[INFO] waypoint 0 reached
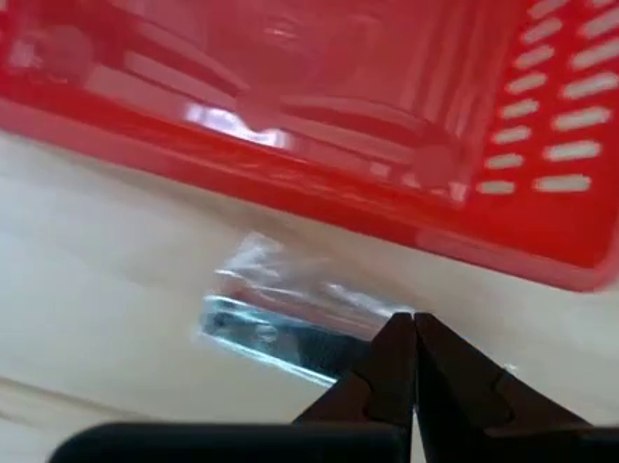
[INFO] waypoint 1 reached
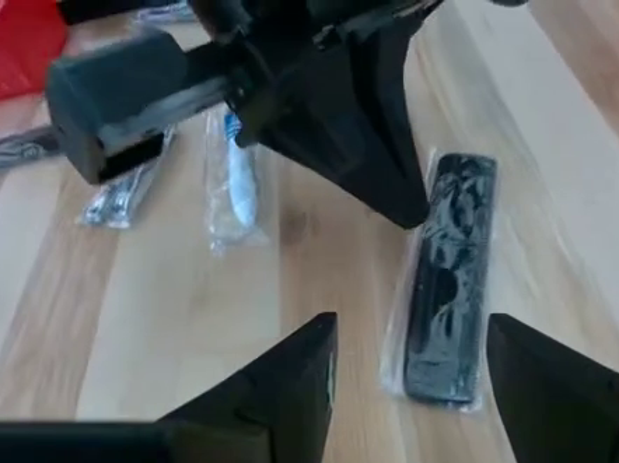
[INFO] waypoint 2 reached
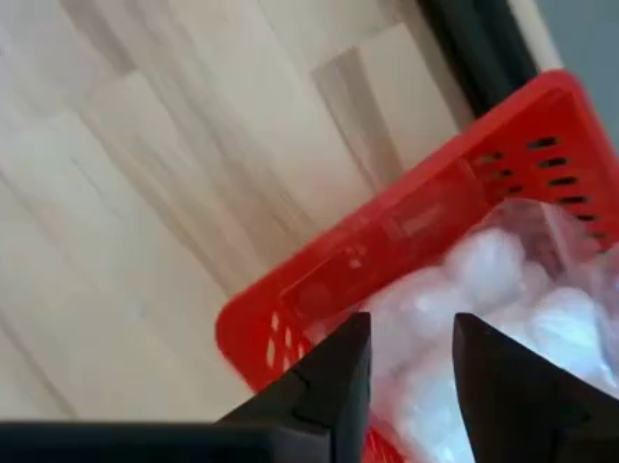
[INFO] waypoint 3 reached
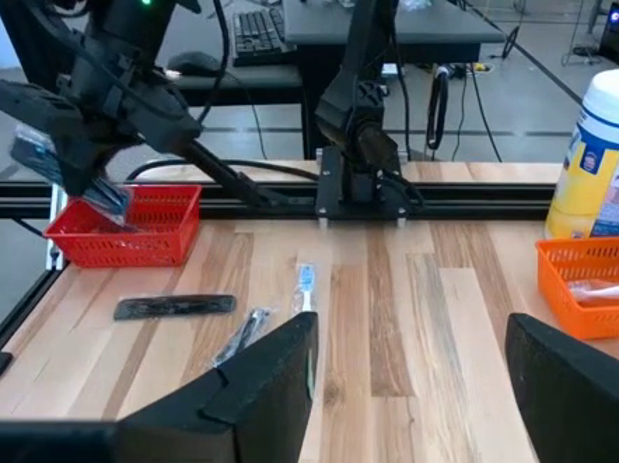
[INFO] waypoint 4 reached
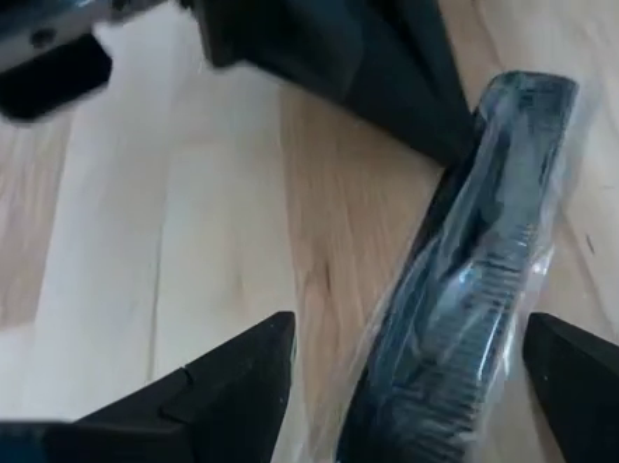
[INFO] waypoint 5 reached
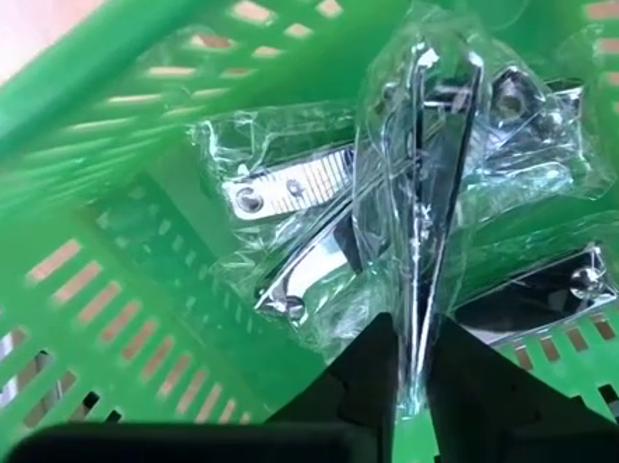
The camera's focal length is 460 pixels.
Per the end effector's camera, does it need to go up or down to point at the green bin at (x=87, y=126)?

up

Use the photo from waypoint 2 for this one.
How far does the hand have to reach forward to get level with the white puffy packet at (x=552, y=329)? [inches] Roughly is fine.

1

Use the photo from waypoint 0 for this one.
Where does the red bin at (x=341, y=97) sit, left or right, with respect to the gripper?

left

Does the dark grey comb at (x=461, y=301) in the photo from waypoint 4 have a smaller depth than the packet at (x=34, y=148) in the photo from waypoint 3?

yes

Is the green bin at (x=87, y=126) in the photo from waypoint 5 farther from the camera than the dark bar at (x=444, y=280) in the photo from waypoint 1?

no

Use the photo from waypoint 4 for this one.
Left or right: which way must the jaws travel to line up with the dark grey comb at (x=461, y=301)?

right

